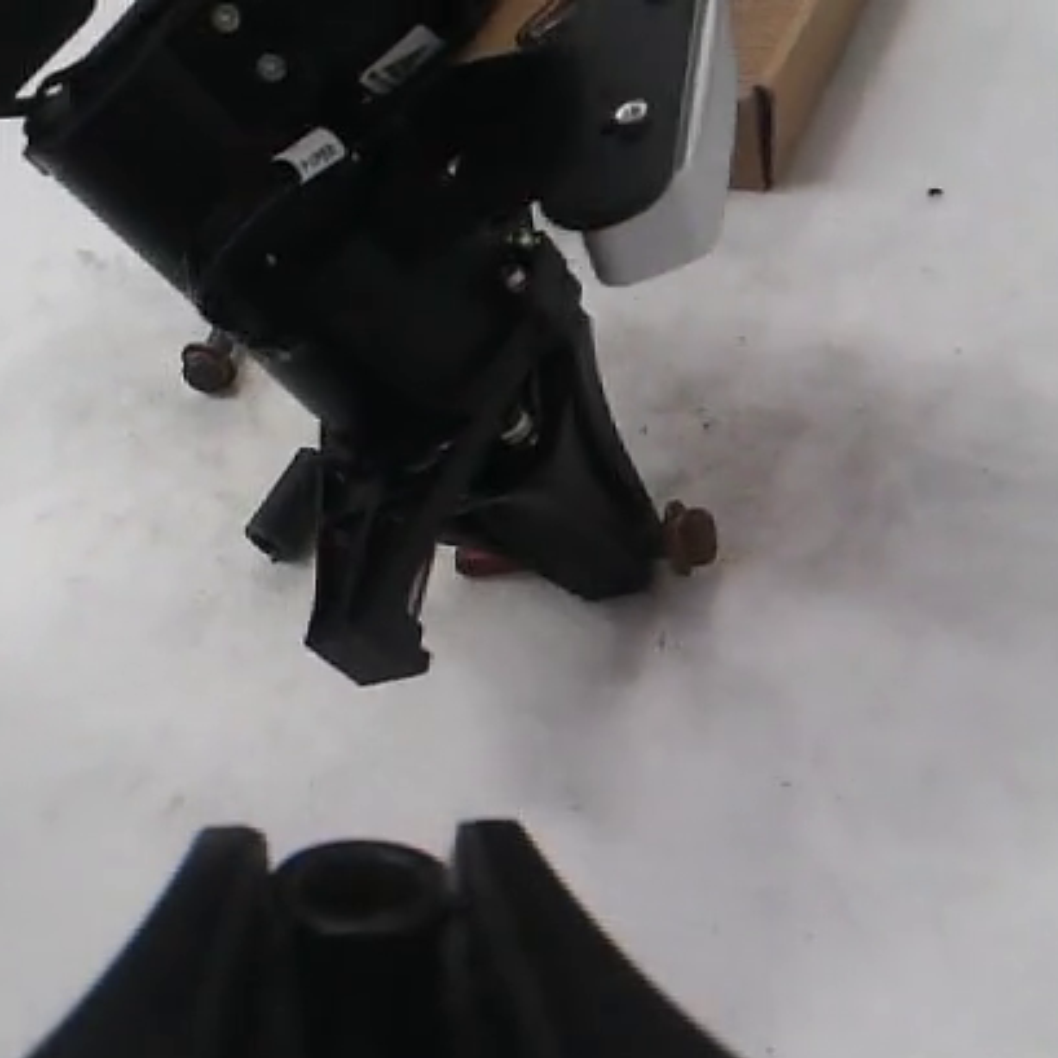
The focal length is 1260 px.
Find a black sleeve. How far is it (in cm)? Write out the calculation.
Position in the image: (358, 1038)
Endpoints: (278, 1041), (453, 1041)
Size in pixels = 453 − 278 = 175 px
Actual size ≈ 1.5 cm
Distance = focal length × actual size ÷ size in pixels = 1260 × 1.5 ÷ 175 = 10.8 cm
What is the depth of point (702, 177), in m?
0.225
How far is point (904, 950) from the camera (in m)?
0.280
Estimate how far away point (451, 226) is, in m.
0.248
